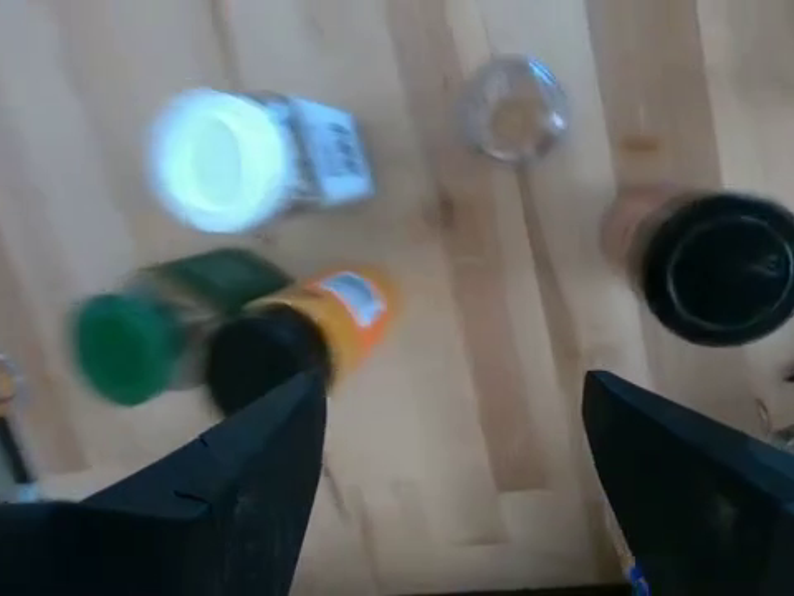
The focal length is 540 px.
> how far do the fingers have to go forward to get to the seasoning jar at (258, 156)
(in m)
I'd say 0.084m.
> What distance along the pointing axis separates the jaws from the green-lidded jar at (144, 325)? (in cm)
8.4cm ahead.
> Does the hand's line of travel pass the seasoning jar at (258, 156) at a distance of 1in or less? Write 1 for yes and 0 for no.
0
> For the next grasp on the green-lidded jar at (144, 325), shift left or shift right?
Easy: left.
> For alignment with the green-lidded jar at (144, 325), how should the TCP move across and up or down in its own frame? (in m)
It's 0.107m to the left and 0.022m down.
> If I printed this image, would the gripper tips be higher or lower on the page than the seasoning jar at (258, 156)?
The gripper tips are lower in the image.
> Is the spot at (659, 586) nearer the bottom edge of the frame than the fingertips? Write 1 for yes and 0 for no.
1.
